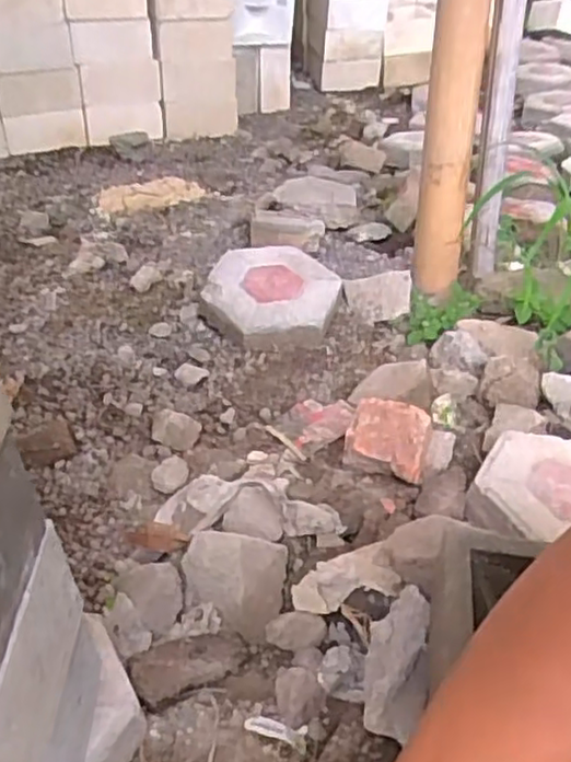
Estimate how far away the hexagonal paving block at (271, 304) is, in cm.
113.6
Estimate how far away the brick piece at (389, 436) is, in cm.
87.4
